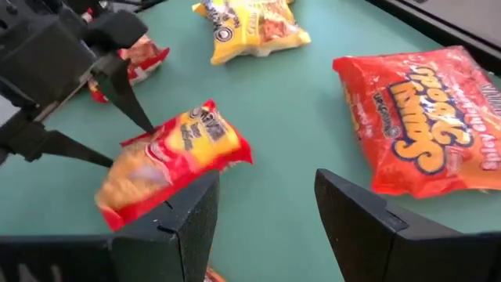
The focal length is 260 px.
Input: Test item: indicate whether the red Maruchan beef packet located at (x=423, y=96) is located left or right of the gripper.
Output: right
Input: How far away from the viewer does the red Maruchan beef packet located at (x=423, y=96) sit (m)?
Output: about 0.194m
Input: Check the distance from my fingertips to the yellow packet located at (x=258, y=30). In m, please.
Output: about 0.253m
